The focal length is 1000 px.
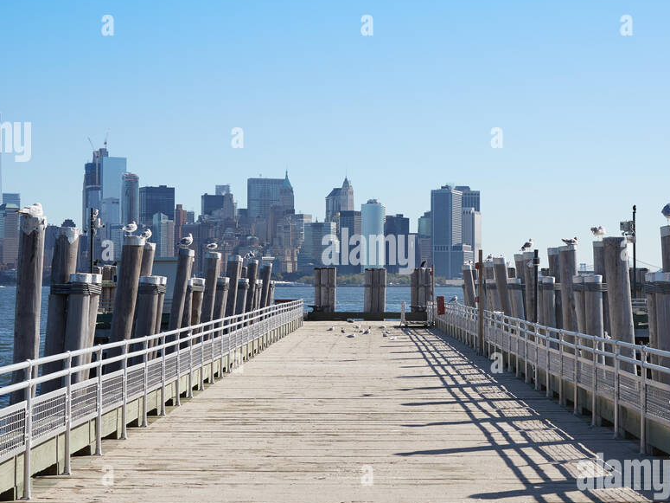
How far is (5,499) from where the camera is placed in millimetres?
9005

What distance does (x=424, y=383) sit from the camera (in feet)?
65.8

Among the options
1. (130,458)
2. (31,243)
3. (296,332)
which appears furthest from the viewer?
(296,332)

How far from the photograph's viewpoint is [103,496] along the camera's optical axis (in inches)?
366

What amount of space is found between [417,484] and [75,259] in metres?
8.37

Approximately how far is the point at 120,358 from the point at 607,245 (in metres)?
9.18

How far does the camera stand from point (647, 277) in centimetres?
1499

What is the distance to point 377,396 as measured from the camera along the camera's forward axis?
17723 mm

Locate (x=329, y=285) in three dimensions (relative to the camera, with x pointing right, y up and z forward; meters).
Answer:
(-0.29, -1.96, 58.01)

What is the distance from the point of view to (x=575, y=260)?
23.2 m

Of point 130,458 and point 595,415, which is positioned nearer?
point 130,458

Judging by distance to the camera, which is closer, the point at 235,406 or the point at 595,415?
the point at 595,415

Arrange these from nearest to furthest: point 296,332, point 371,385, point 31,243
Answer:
point 31,243 < point 371,385 < point 296,332

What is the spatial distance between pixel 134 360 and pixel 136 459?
11.0 meters

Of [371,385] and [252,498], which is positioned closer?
[252,498]

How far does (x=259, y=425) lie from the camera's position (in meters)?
14.2

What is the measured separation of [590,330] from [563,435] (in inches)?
259

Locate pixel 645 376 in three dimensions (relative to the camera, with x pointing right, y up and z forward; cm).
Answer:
(361, -145, 1146)

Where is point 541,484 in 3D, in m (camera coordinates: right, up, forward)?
(2.04, -2.29, 9.72)

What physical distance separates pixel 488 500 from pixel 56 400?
4.87 metres

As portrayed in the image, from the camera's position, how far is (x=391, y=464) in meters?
10.9

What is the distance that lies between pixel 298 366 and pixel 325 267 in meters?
34.5

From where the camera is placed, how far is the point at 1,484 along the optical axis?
28.7 ft
